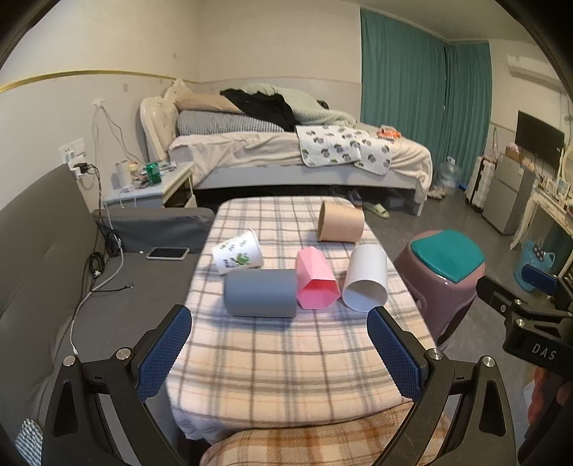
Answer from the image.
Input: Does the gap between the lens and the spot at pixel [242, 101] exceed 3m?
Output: No
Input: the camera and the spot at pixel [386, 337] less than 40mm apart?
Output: No
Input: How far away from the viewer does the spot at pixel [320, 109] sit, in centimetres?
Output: Maybe 160.8cm.
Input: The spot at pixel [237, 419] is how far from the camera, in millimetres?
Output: About 197mm from the camera.
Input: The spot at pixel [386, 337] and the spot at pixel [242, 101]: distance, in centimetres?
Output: My estimate is 174.5cm.
